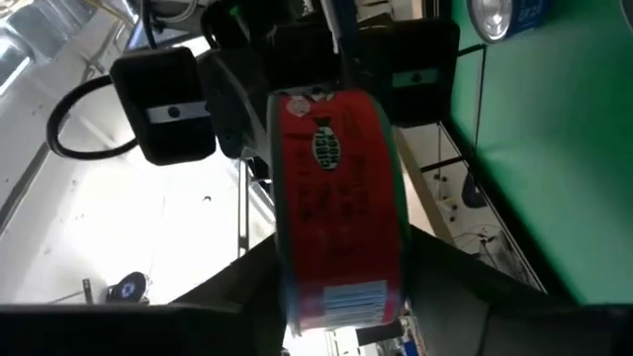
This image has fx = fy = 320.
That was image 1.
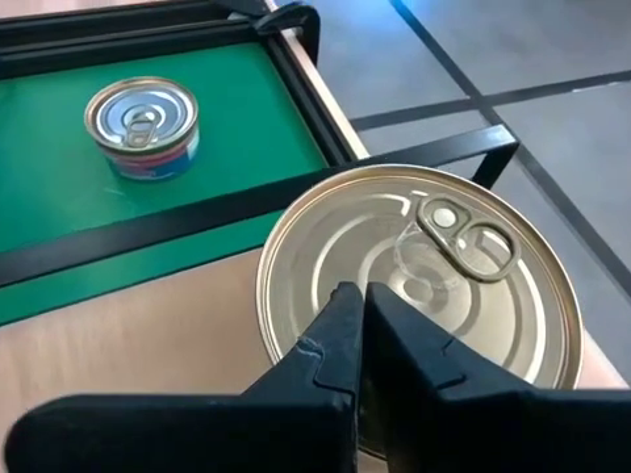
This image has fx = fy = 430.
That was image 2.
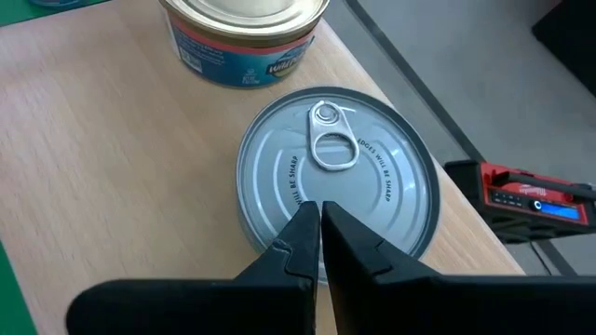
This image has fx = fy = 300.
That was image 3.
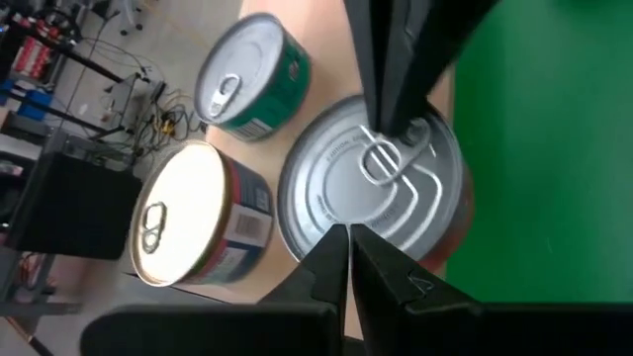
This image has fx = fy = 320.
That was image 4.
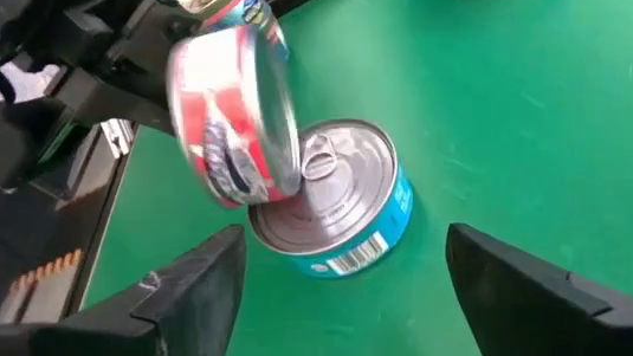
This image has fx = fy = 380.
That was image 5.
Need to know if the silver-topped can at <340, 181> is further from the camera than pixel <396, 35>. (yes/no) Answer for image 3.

no

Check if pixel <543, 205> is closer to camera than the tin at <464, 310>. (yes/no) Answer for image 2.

no

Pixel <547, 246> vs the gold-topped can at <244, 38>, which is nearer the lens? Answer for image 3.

That would be the gold-topped can at <244, 38>.

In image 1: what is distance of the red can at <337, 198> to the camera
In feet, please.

The depth is 0.3ft.

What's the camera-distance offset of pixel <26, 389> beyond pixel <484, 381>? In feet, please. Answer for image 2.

Estimated 0.2ft.

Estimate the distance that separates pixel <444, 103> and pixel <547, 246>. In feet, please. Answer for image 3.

2.5ft

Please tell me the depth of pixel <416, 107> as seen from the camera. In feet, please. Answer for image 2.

I'd say 5.9ft.

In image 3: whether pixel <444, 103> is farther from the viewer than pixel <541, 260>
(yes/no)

yes

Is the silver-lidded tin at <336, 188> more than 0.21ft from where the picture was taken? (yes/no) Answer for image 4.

yes

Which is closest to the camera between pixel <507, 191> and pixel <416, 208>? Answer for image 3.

Pixel <416, 208> is in front.

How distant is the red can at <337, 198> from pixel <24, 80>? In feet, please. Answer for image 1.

Approximately 10.2ft.

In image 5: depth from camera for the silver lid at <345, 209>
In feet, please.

I'd say 0.6ft.

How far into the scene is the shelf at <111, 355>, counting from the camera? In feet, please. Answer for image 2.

Estimated at 0.5ft.

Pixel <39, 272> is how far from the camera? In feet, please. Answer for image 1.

Looks like 6.6ft.

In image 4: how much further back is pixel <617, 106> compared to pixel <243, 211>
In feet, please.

Estimated 0.2ft.

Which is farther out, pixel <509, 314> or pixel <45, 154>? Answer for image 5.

It's pixel <45, 154>.

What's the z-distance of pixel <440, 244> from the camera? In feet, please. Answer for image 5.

Pixel <440, 244> sits about 0.6ft away.

